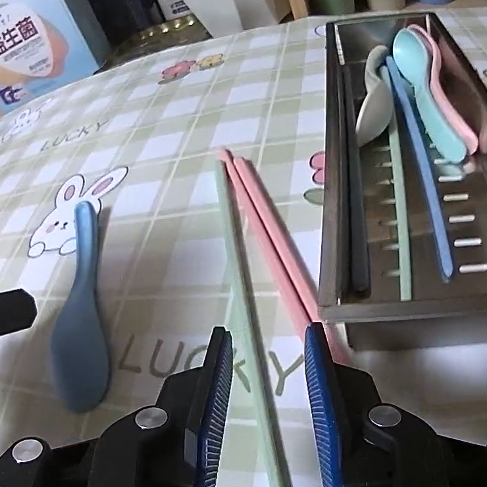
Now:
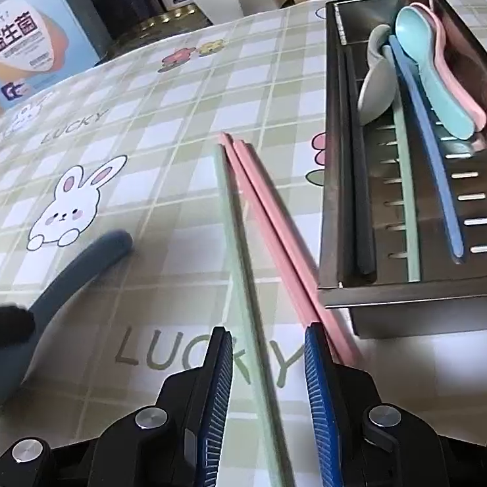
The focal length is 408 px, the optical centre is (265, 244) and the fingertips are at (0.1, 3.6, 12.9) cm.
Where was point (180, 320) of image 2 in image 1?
[181, 330]
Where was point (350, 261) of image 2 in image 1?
[346, 278]
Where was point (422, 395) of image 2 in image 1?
[412, 405]
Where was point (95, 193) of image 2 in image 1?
[97, 203]
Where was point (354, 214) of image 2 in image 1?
[350, 231]
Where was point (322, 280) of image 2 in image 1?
[320, 297]
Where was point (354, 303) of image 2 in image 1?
[349, 319]
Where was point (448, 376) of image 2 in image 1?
[436, 388]
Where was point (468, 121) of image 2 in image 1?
[461, 144]
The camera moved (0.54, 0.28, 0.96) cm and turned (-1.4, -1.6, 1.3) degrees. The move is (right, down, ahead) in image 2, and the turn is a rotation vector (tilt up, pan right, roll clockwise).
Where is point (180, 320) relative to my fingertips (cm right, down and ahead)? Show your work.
Same point in image 1: (181, 330)
Lens distortion: small
Corrected for the turn = (181, 330) rotated by (1.4, 1.6, -1.3) degrees = (195, 321)
Parallax in x = 195 - 180 = 15 px
Pixels from centre = 195 - 265 = -70 px
Depth = (focal length * move right - pixels from centre * move ahead) / parallax = (408 * 0.54 - (-70) * 0.96) / 15 = (220.32 - (-67.2)) / 15 = 287.52 / 15 = 19.2 cm
Right of the camera ≈ -4.1 cm
Down from the camera ≈ 3.7 cm
Offset = (right, down, depth) - fingertips = (-4.1, 3.7, 19.2) - (0.1, 3.6, 12.9) = (-4.2, 0.1, 6.3) cm
Between the fingers? no
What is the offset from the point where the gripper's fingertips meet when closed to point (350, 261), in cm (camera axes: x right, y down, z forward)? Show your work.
Same point in image 1: (346, 278)
Lens distortion: small
Corrected for the turn = (346, 278) rotated by (1.4, 1.6, -1.3) degrees = (358, 266)
Parallax in x = 358 - 350 = 8 px, too small to triangulate
Estimated depth ≈ 15.3 cm
Right of the camera = (x - centre x) * depth / focal length = (350 - 265) * 15.3 / 408 = 3.2 cm
Down from the camera = (y - centre y) * depth / focal length = (261 - 244) * 15.3 / 408 = 0.6 cm
Offset = (right, down, depth) - fingertips = (3.2, 0.6, 15.3) - (0.1, 3.6, 12.9) = (3.1, -3.0, 2.4) cm
Between the fingers? no
